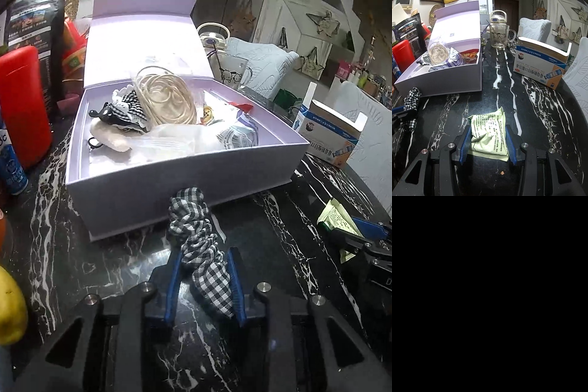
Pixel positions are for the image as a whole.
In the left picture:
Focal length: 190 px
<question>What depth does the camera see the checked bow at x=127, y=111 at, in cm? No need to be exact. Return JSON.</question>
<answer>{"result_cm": 16}</answer>
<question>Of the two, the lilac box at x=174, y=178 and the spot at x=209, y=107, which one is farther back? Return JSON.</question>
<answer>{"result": "spot at x=209, y=107"}</answer>
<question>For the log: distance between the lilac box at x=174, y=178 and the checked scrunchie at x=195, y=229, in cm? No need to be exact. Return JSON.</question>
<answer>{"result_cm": 4}</answer>
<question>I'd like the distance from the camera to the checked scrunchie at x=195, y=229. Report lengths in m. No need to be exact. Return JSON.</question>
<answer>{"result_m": 0.11}</answer>
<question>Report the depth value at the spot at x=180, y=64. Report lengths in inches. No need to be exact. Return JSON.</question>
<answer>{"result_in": 10}</answer>
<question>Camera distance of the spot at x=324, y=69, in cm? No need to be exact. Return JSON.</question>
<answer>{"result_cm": 166}</answer>
